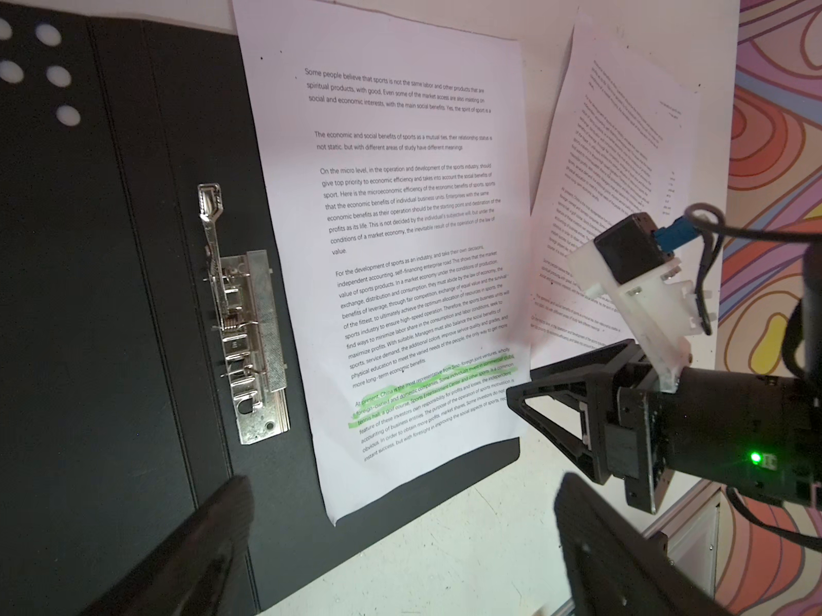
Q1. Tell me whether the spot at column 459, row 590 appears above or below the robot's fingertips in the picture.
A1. below

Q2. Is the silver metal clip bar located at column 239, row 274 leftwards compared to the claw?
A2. yep

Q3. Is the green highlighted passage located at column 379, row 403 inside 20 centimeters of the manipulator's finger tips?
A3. yep

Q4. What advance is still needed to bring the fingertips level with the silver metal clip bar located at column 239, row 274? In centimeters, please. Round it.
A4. approximately 11 centimeters

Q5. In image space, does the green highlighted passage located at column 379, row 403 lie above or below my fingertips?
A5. above

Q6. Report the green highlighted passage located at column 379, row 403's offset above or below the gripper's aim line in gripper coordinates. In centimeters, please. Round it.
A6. 8 centimeters down

